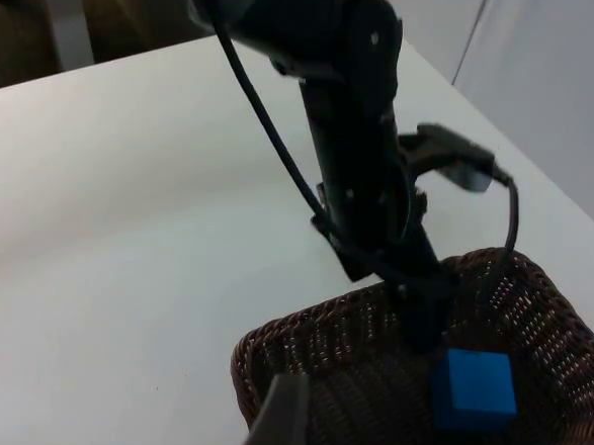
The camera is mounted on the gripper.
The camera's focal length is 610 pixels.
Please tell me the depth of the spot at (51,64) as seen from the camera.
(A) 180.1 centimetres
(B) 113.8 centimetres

(A) 180.1 centimetres

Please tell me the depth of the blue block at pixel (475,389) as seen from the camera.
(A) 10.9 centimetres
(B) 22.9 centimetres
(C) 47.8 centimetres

(C) 47.8 centimetres

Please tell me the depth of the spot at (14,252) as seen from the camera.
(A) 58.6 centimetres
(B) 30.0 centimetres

(A) 58.6 centimetres

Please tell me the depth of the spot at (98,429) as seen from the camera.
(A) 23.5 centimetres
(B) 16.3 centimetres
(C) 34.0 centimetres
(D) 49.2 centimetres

(D) 49.2 centimetres

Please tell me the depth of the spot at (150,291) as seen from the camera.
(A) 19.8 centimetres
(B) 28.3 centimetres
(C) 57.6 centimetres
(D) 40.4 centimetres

(C) 57.6 centimetres

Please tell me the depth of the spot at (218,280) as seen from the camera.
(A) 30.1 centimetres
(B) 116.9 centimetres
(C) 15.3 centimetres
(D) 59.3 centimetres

(D) 59.3 centimetres

